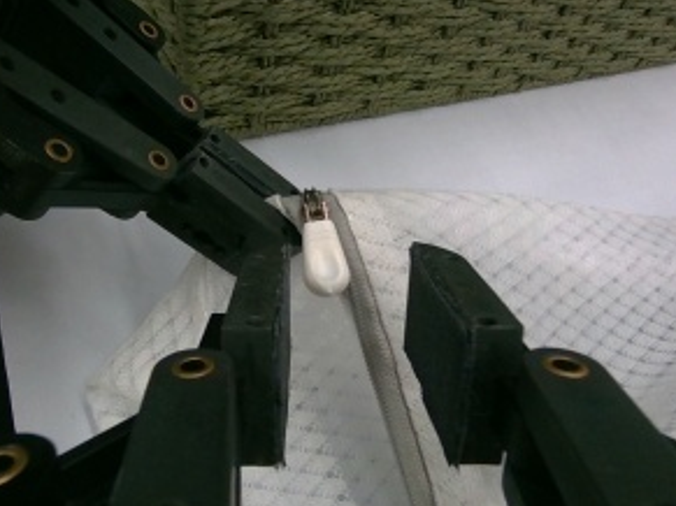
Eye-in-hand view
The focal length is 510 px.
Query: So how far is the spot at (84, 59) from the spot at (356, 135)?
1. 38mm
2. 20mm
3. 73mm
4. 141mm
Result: 4
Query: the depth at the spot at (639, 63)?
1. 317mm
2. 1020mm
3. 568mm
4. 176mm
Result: 1
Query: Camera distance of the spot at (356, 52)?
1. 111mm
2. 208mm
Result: 2
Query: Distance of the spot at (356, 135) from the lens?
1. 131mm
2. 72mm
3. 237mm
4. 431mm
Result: 3
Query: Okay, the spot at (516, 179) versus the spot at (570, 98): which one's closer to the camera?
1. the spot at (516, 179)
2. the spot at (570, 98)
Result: 1
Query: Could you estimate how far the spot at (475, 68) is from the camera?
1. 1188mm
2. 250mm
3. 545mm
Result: 2
